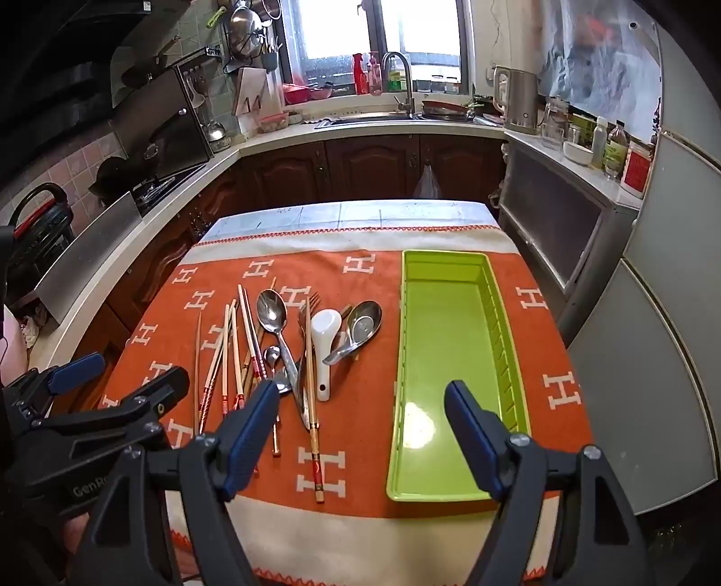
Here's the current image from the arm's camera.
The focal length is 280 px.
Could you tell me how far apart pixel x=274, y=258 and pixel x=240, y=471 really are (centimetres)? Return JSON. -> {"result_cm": 42.9}
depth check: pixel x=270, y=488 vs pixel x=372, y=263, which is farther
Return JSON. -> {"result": "pixel x=372, y=263"}
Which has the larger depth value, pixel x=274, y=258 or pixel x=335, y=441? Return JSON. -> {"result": "pixel x=274, y=258"}
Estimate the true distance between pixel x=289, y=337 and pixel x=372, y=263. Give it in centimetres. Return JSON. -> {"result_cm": 17.4}
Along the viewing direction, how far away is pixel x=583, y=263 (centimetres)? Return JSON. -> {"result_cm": 55.0}
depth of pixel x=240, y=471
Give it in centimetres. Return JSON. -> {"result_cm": 7.0}
